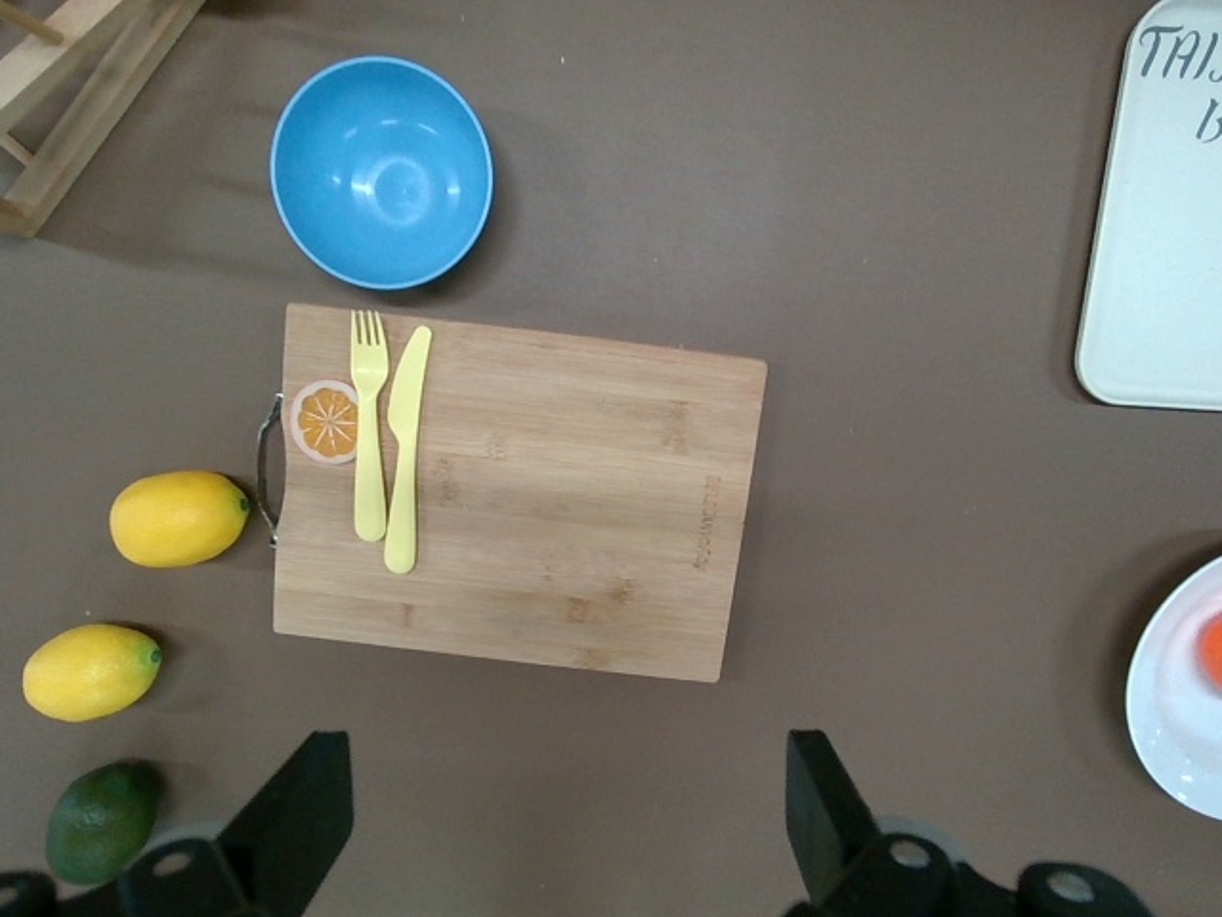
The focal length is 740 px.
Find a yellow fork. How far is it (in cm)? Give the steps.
Location: (371, 363)
Edge pixels: (370, 312), (370, 539)
Size in pixels = 539 - 312 = 227 px
True size ≈ 15.7 cm
Depth = focal length × true size / size in pixels = 740 × 15.7 / 227 = 51.2 cm
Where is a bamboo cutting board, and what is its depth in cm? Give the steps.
Location: (583, 472)
Edge pixels: (287, 467), (742, 524)
Size in pixels = √((742 - 287)² + (524 - 467)²) = 459 px
True size ≈ 32.1 cm
Depth = focal length × true size / size in pixels = 740 × 32.1 / 459 = 51.8 cm
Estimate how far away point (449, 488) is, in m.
0.517
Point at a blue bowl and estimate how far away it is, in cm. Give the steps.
Location: (379, 148)
Edge pixels: (381, 56), (381, 287)
Size in pixels = 287 - 56 = 231 px
True size ≈ 13.5 cm
Depth = focal length × true size / size in pixels = 740 × 13.5 / 231 = 43.2 cm
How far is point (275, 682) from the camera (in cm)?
55.6
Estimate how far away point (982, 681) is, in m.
0.561
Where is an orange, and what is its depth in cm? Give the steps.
Location: (325, 405)
Edge pixels: (322, 381), (322, 461)
Size in pixels = 461 - 381 = 80 px
True size ≈ 5.5 cm
Depth = focal length × true size / size in pixels = 740 × 5.5 / 80 = 50.9 cm
